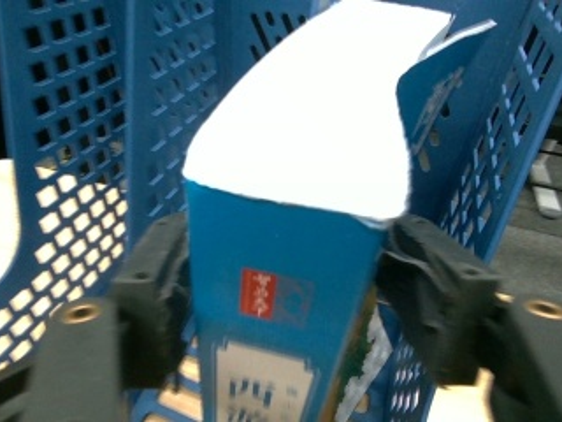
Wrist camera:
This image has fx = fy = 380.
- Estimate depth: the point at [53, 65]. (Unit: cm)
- About 22.0 cm
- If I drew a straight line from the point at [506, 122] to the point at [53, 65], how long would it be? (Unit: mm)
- About 244 mm
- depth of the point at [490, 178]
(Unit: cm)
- About 17.2 cm
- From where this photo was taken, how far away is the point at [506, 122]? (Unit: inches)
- About 6.7 in
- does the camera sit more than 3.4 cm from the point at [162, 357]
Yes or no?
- Yes
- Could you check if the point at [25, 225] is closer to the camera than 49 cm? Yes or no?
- Yes
